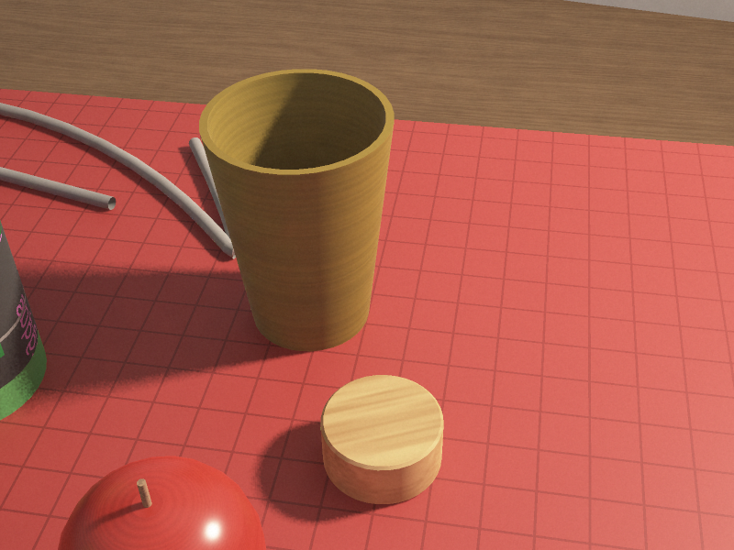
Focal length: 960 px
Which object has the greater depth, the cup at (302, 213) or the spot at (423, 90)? spot at (423, 90)
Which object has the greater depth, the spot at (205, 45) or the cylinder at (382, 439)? spot at (205, 45)
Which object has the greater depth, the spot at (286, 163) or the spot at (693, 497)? spot at (286, 163)
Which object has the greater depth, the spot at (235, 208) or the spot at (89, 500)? spot at (235, 208)
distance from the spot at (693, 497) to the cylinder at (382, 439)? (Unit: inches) 4.4
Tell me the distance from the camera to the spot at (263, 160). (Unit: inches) 15.4
